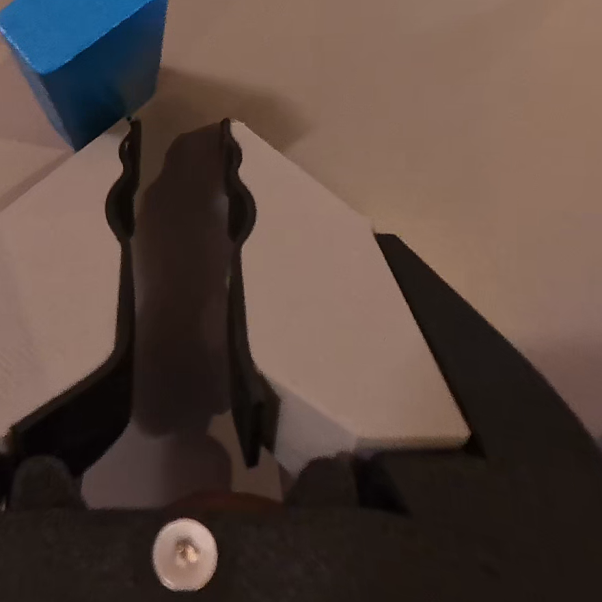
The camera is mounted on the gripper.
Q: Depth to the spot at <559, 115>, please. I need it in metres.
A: 0.178
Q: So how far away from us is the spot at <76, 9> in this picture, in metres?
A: 0.081
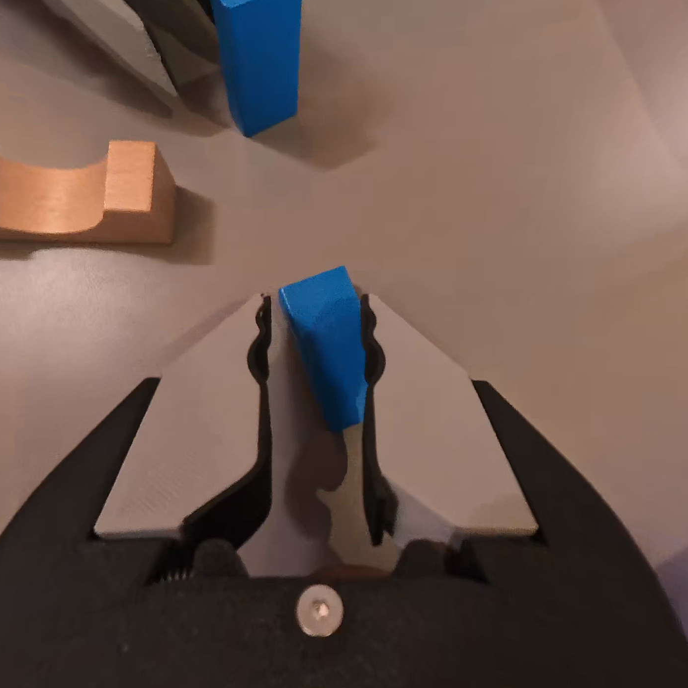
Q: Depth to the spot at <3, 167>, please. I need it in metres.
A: 0.148
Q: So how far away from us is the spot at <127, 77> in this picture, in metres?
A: 0.178
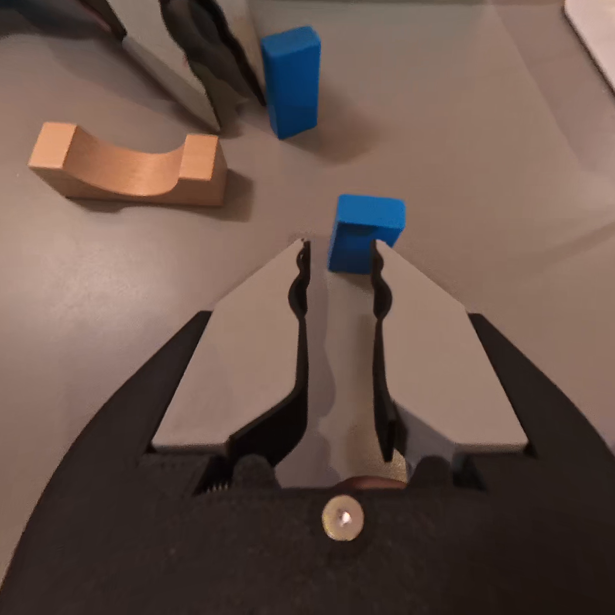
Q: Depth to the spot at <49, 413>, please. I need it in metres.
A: 0.186
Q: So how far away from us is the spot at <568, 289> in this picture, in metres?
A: 0.203
